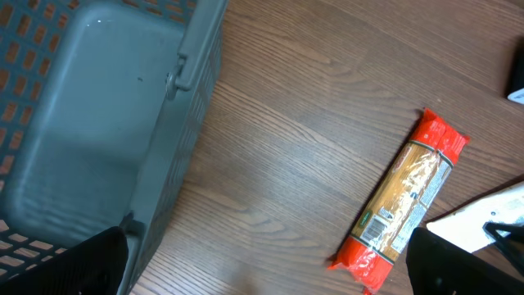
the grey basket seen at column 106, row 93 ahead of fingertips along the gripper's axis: 13 in
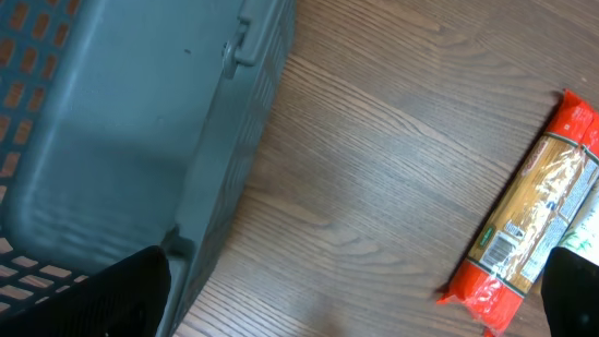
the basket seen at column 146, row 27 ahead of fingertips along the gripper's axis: 14 in
